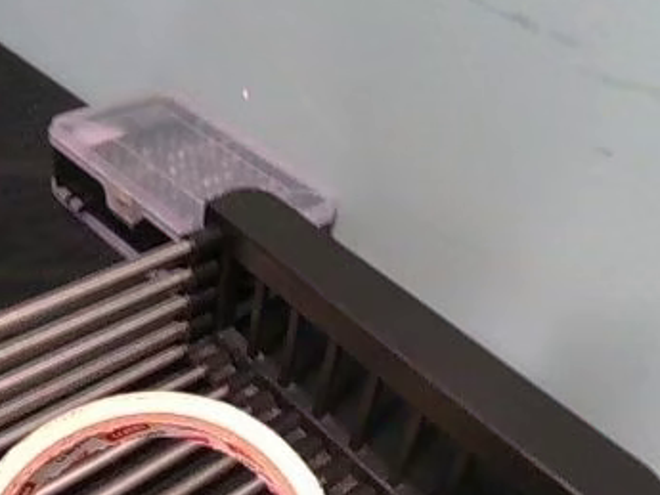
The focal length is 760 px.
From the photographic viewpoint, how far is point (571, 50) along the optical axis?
0.303m

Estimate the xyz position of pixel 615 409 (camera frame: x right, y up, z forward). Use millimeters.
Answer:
(130, -75, 343)

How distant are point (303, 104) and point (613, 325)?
0.198 metres

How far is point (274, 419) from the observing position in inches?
13.09

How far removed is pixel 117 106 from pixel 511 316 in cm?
26.7

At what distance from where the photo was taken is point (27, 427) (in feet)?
1.016

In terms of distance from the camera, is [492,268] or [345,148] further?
[345,148]

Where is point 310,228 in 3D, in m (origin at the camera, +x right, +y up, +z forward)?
(-0.008, 0.008, 0.325)

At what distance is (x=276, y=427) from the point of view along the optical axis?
32.9 cm

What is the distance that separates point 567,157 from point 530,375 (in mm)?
112

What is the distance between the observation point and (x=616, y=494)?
0.234 m

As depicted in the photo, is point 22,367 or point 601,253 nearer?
point 22,367

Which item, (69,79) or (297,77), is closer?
(297,77)

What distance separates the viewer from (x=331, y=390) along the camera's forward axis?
318 mm

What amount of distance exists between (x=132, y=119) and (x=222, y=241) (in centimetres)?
16.3

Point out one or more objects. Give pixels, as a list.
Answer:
- ring (144, 411)

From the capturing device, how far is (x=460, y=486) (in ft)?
0.907

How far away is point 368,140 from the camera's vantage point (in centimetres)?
39.3
